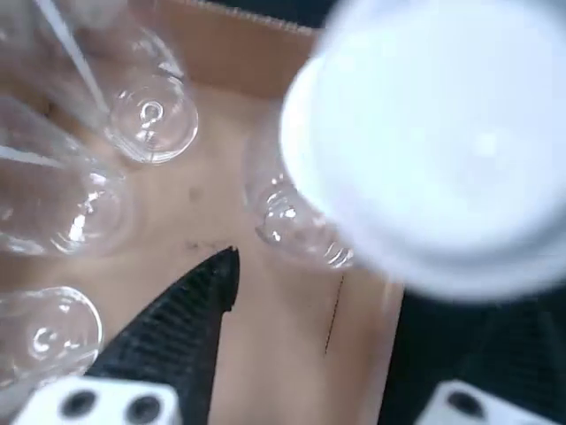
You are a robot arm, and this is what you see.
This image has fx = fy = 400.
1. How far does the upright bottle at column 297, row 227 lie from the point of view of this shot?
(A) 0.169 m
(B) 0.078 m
A
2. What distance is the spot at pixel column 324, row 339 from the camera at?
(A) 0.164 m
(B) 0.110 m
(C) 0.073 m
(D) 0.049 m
A
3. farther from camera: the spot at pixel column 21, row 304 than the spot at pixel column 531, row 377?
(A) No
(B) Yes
B
